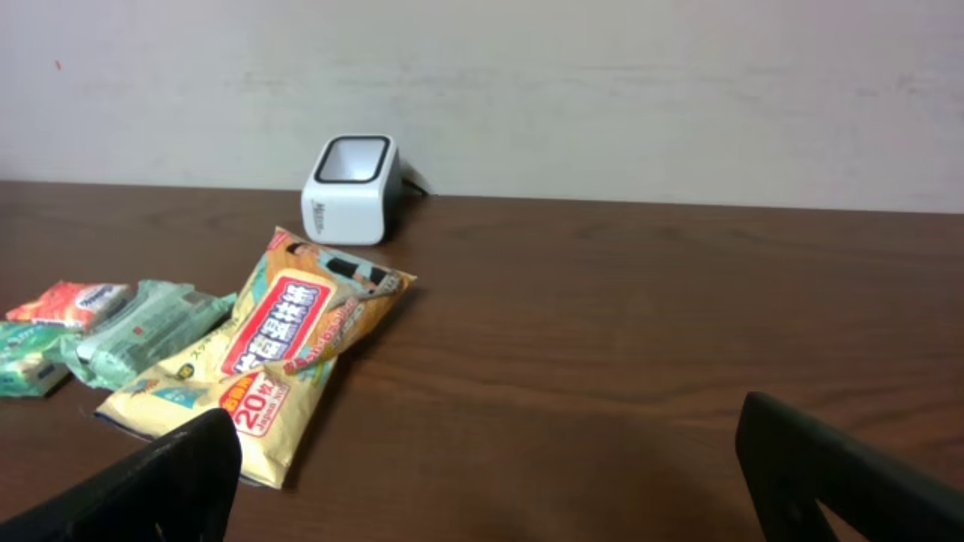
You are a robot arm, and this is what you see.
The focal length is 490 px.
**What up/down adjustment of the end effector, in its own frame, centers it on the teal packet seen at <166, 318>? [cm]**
Down by 11.4 cm

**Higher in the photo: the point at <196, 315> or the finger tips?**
The point at <196, 315>

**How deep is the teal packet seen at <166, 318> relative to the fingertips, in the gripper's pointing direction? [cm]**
24.3 cm

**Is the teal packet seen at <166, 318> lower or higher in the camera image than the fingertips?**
Higher

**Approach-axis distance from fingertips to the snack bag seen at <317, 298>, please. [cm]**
23.0 cm

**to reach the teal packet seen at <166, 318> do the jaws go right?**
No

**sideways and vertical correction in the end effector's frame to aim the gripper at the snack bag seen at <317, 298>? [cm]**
Left by 11.4 cm, then down by 9.0 cm

